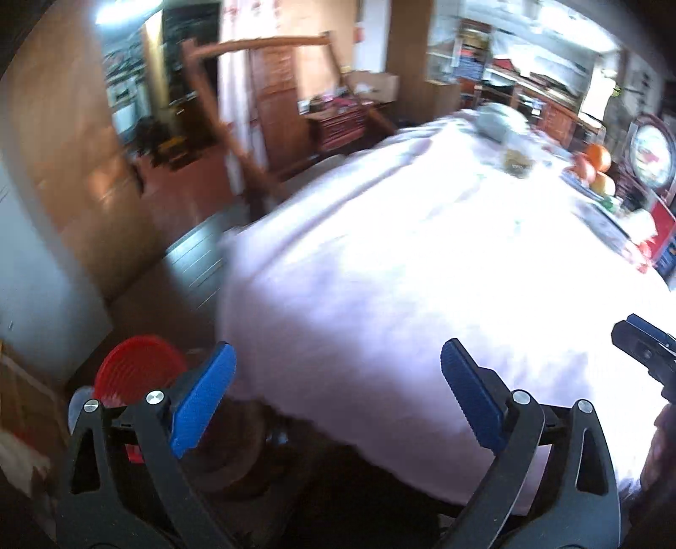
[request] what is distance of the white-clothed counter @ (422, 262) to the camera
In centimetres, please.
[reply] Around 20.1 centimetres.
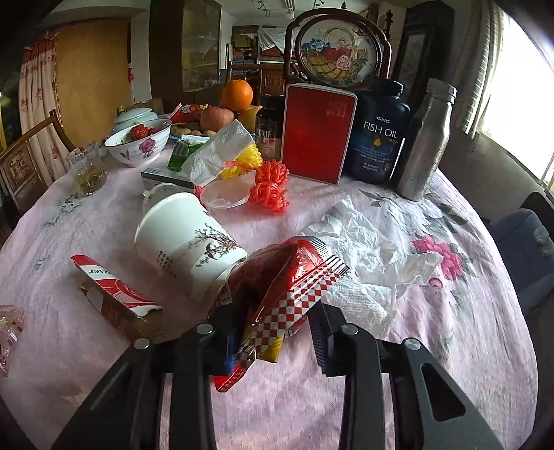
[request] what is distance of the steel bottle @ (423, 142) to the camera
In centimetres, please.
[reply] Around 25.4 centimetres.
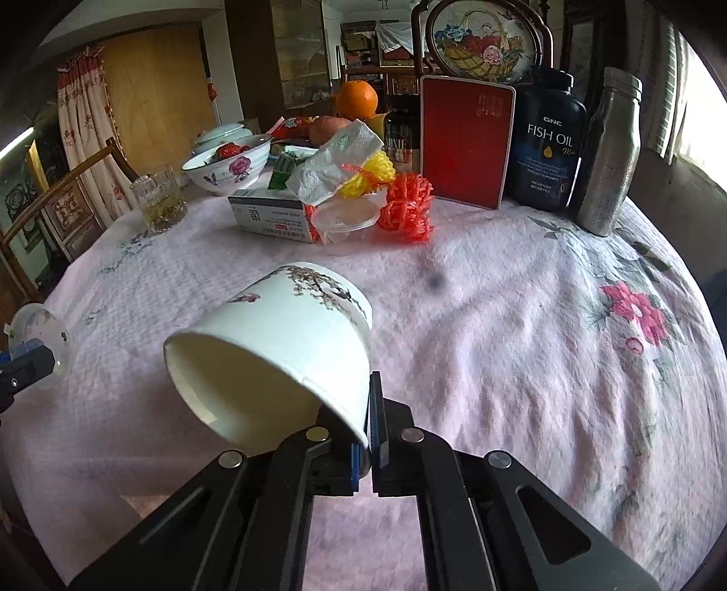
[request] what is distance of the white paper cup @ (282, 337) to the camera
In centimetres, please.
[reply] Around 8.2 centimetres.
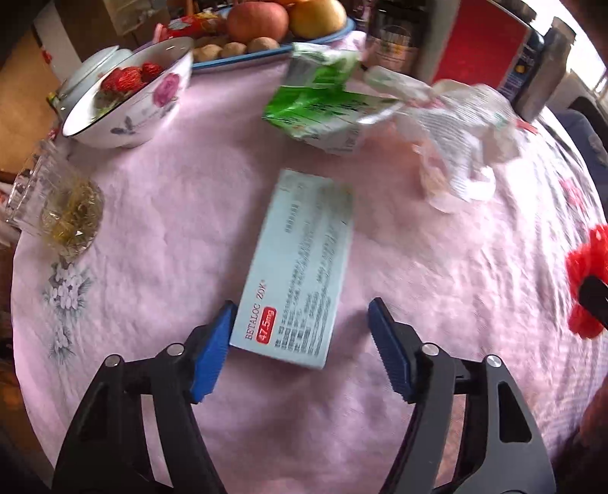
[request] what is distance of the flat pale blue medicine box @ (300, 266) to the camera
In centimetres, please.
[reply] Around 11.4 centimetres.
